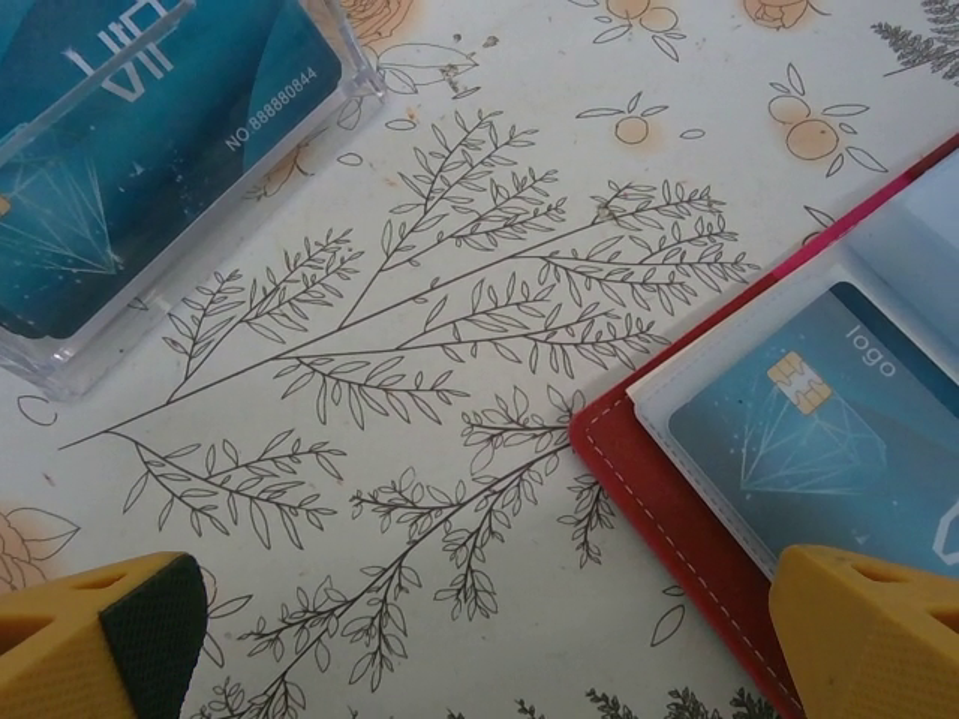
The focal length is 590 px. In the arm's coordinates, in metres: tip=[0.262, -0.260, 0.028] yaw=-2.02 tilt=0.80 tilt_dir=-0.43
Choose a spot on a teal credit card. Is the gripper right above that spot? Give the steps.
Teal credit card: pixel (824, 438)
Spot straight below the gripper: (487, 579)
Gap right in the picture ≈ 0.064 m
Gap up in the picture ≈ 0.024 m
Picture right, in the arm's axes = (cos(yaw), sin(yaw)) = (cos(-2.02), sin(-2.02)) = (-0.434, -0.901)
Picture up, in the arm's axes = (-sin(yaw), cos(yaw)) = (0.901, -0.434)
Move = gap right × picture right + gap up × picture up = 0.064 × (-0.434, -0.901) + 0.024 × (0.901, -0.434) = (-0.006, -0.068) m
Goal = tip + move = (0.262, -0.260) + (-0.006, -0.068) = (0.256, -0.328) m
Distance to move = √((-0.006)² + (-0.068)²) = 0.068 m
Lined up (within 0.02 m)? 0.068 ≥ 0.02, so no
